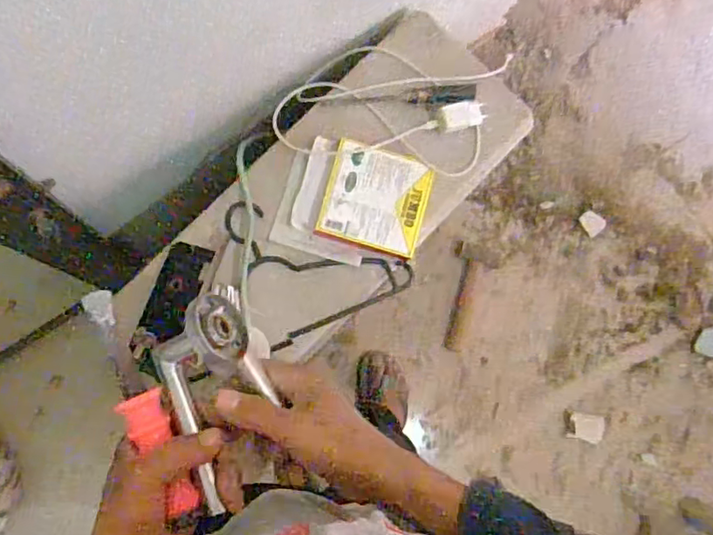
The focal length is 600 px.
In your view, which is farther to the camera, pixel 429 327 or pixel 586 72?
pixel 586 72

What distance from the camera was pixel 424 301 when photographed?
1306mm

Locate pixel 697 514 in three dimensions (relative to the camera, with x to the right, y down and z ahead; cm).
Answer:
(71.3, 52.2, 136.6)

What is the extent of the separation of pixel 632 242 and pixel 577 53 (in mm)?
463

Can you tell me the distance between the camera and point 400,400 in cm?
125.4

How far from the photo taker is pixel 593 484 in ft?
4.355

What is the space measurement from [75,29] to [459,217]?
84.5cm

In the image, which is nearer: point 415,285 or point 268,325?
point 268,325

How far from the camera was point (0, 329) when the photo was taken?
3.731 feet

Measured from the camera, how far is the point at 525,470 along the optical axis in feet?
4.309

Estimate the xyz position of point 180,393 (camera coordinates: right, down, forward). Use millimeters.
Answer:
(-128, 91, 426)

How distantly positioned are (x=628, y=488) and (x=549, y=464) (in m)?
0.174

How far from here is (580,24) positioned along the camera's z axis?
4.939 ft

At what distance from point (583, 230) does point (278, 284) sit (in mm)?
875

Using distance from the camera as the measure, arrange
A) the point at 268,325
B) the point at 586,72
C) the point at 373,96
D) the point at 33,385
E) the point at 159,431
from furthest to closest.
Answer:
1. the point at 586,72
2. the point at 33,385
3. the point at 373,96
4. the point at 268,325
5. the point at 159,431

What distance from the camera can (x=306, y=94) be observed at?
33.11 inches

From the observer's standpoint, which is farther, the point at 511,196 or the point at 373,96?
the point at 511,196

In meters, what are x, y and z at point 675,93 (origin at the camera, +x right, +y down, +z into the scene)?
(0.739, -0.408, 1.511)

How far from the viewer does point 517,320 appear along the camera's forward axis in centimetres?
134.3

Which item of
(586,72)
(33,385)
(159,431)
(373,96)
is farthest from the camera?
(586,72)

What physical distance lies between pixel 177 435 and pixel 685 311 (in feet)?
4.152

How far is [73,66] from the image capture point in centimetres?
74.4

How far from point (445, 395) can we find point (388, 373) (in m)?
0.132
